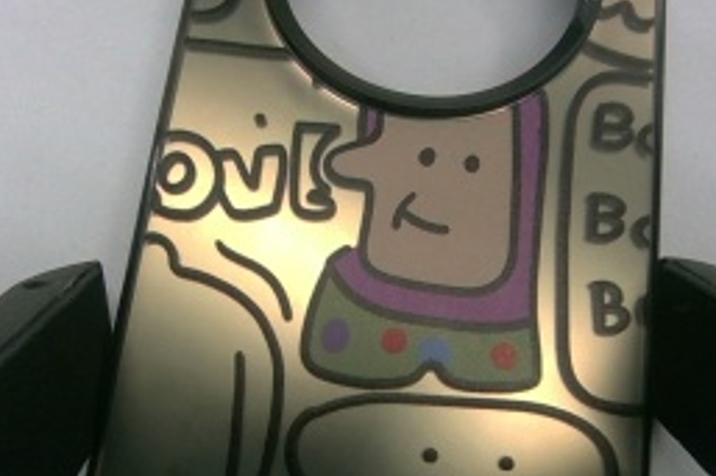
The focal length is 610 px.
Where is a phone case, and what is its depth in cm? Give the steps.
Location: (369, 466)
Edge pixels: (127, 297), (642, 310)
Apparent span = √((642 - 127)² + (310 - 297)²) = 515 px
True span ≈ 6.9 cm
Depth = focal length · true span / apparent span = 610 · 6.9 / 515 = 8.2 cm
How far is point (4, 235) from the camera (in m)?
0.10
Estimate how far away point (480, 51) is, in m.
0.11
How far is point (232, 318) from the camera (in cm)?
8.0
